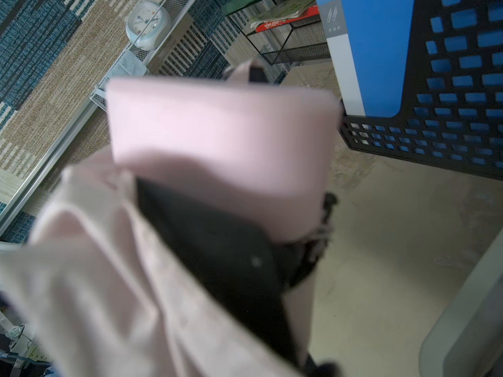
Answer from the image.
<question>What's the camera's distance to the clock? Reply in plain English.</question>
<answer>It's roughly 54.4 centimetres from the lens.</answer>
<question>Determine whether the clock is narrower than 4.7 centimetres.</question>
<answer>nope</answer>
